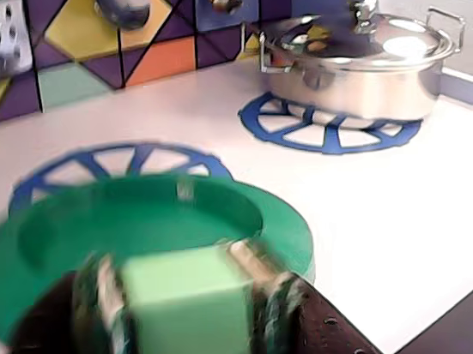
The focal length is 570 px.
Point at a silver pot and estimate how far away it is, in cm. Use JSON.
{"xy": [363, 63], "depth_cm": 28.2}
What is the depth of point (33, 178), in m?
0.268
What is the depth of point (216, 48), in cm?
40.5
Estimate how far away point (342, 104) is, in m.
0.296
